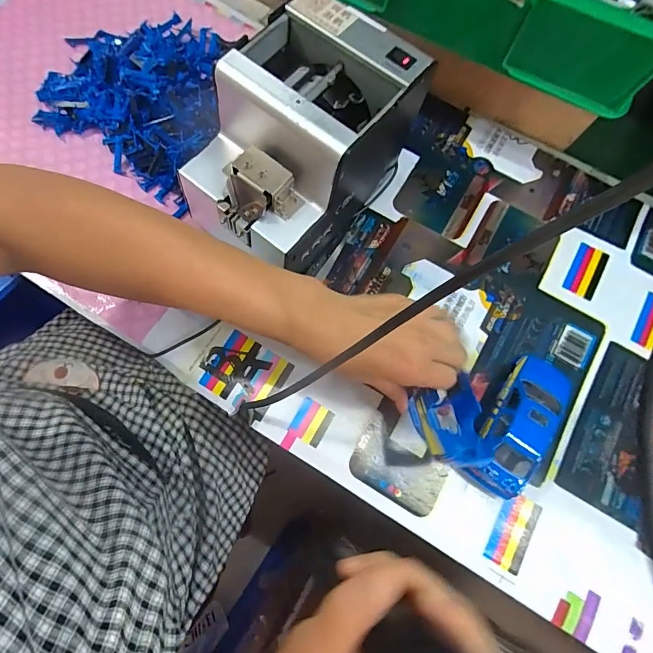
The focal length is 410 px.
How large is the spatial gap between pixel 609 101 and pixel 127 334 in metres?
0.483

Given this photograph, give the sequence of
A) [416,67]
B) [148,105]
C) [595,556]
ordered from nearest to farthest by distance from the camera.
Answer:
[416,67] < [595,556] < [148,105]

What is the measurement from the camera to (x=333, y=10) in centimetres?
33.4

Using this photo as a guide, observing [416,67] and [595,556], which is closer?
[416,67]

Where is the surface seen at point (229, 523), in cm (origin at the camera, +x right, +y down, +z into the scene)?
(-12.0, 23.9, 48.7)

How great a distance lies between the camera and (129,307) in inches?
15.12

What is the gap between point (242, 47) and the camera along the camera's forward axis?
1.038 ft

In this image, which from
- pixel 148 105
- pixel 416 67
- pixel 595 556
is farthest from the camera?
pixel 148 105

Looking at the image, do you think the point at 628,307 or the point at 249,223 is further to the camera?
the point at 628,307

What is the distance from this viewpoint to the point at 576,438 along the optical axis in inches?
16.07

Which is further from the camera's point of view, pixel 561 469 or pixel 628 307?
pixel 628 307

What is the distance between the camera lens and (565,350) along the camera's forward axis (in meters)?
0.434

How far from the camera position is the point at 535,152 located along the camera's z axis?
0.513 meters

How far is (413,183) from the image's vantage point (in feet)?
1.560

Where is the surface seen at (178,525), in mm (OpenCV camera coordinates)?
(-160, 214, 427)

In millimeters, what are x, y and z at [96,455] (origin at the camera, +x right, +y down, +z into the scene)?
(-190, 106, 320)

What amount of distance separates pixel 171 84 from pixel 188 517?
469 millimetres

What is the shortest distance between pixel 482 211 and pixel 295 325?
0.284 metres

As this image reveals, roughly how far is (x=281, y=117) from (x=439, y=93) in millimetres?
270

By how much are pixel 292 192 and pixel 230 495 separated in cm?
35.4

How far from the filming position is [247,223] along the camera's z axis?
348 mm

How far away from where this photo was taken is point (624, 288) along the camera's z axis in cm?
46.4

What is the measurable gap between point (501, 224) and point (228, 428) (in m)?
0.391
